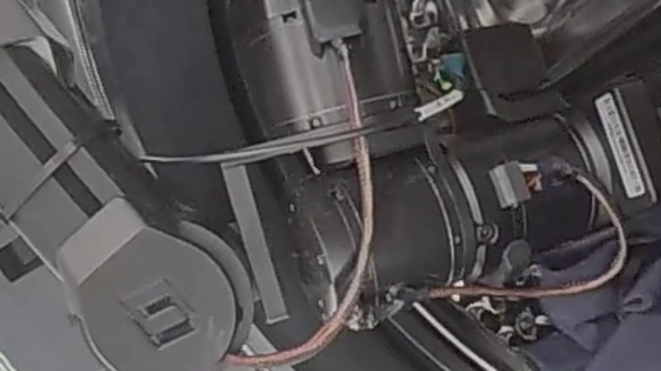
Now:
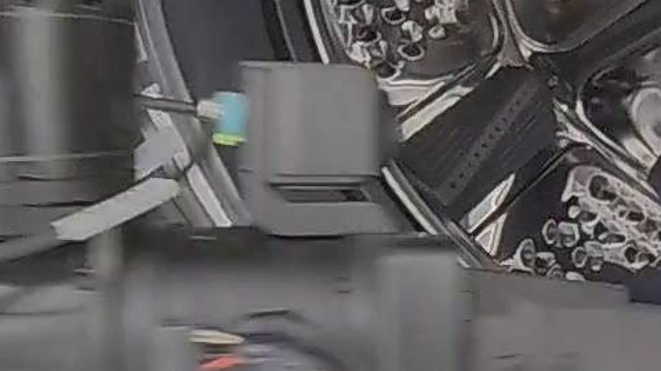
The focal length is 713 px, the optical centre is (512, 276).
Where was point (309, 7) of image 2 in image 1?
[268, 51]
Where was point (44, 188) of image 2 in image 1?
moved
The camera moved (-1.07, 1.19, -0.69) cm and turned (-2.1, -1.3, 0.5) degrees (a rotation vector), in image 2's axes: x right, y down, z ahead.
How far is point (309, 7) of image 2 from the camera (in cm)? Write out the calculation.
In image 1: (268, 51)
Lens distortion: too large to triangulate
Estimated depth ≈ 30.9 cm
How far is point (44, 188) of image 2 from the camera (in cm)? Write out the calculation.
In image 1: it moved, so can't triangulate
Estimated depth ≈ 13.4 cm
